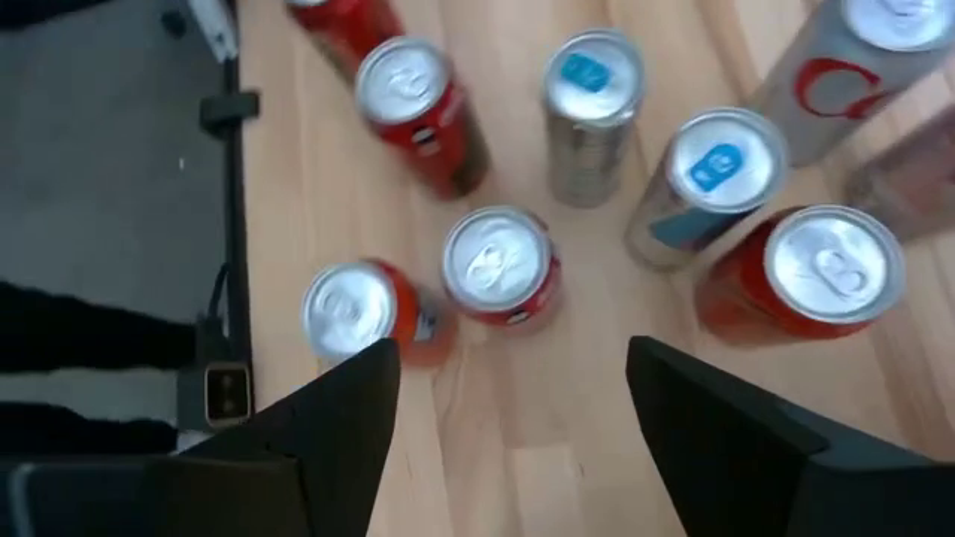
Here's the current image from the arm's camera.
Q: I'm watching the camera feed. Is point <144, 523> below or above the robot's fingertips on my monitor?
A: Below
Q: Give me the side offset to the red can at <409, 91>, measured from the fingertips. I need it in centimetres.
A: Left by 4.7 centimetres
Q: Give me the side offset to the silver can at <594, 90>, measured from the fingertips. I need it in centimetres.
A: Right by 4.9 centimetres
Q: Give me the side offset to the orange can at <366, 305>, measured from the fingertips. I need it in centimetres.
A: Left by 6.6 centimetres
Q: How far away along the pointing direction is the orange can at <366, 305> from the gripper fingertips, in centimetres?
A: 13.4 centimetres
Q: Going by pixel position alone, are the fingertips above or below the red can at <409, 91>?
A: Below
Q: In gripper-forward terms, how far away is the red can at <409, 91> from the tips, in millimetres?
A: 196 millimetres
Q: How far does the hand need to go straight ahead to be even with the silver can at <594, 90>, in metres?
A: 0.160 metres
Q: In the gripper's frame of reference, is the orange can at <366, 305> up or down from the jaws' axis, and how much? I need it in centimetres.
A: Down by 5.0 centimetres
